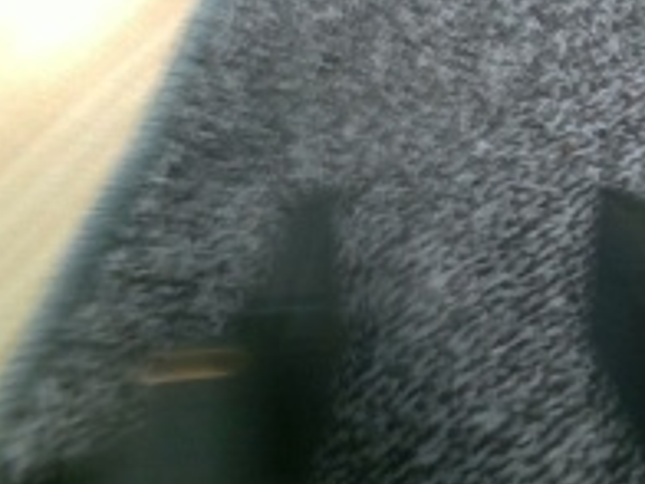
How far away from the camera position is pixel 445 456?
0.091 m

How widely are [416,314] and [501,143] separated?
0.035 metres

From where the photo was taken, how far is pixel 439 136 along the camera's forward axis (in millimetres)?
115

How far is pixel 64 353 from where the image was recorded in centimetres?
10.2

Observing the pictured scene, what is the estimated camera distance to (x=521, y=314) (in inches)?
3.75

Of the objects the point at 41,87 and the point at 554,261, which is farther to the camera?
the point at 41,87

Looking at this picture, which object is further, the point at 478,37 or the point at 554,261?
the point at 478,37

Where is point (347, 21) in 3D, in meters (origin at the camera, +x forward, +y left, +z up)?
(0.136, -0.005, 0.043)

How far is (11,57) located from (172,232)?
7.1cm

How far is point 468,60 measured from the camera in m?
0.126

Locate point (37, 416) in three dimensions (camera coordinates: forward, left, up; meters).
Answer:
(0.099, 0.037, -0.023)

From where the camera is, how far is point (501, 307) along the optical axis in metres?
0.096

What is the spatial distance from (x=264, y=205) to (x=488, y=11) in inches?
2.40

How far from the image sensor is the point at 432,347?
9.6 centimetres

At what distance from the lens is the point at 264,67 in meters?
0.130

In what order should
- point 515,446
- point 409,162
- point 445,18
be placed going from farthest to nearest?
point 445,18, point 409,162, point 515,446

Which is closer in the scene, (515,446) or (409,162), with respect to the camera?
(515,446)

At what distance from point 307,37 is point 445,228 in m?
0.052

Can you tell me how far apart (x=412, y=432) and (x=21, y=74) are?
11.1 centimetres

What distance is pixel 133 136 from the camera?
13.4cm

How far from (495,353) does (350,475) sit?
0.024 meters

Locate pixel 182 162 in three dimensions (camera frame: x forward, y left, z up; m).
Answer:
(0.117, 0.022, 0.013)

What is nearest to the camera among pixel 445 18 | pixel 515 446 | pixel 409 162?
pixel 515 446
